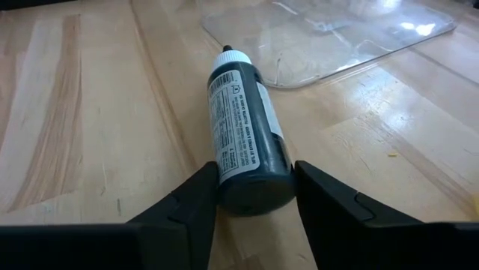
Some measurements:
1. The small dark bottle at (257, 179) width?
3.2 cm, roughly.
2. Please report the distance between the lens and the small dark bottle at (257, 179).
Roughly 9.3 cm from the viewpoint.
